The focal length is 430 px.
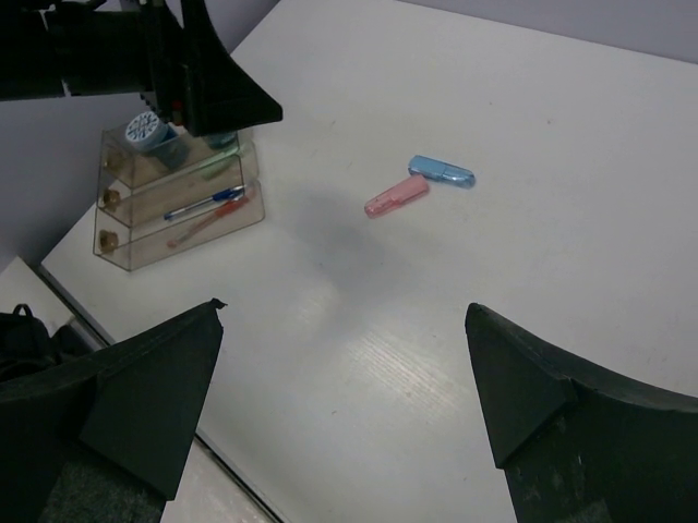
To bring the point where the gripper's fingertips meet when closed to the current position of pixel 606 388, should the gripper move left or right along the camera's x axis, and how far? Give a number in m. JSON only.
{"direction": "right", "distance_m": 0.050}

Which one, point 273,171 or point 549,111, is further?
point 273,171

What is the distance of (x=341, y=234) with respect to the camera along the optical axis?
55.0 centimetres

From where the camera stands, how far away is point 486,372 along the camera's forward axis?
125mm

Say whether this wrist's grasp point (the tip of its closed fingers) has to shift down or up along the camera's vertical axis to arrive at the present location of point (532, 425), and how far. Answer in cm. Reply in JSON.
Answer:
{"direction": "down", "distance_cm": 1.7}

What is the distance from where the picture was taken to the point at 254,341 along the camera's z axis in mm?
520

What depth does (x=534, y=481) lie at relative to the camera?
0.301ft

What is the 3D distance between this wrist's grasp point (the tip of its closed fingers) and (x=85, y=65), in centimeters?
27.6

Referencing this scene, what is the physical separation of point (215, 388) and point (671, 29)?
69.3cm

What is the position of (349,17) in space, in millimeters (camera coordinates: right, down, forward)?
(-16, -417, 736)

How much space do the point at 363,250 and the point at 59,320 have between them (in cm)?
45.8

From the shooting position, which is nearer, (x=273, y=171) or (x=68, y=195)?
(x=273, y=171)

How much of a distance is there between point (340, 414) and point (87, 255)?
48.8 centimetres

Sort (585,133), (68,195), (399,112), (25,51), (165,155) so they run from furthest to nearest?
(68,195) → (165,155) → (399,112) → (585,133) → (25,51)

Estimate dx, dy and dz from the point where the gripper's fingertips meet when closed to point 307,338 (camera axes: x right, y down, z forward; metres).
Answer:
(-0.055, 0.075, 0.354)

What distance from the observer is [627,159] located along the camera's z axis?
1.601 ft

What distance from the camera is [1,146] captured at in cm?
61.4

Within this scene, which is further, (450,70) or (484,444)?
(450,70)

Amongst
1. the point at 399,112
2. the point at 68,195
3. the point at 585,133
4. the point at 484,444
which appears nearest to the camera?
the point at 484,444

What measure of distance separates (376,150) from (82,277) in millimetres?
485

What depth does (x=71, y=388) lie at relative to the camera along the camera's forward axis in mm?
76

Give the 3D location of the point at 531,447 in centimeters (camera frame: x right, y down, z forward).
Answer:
(3.8, 4.2, 9.4)

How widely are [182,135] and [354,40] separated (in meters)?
0.32

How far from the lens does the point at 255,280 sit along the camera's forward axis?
0.56 meters

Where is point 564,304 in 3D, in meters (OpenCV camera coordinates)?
(0.213, 0.048, 0.440)

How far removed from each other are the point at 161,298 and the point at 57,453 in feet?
1.85

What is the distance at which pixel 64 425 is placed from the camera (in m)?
0.07
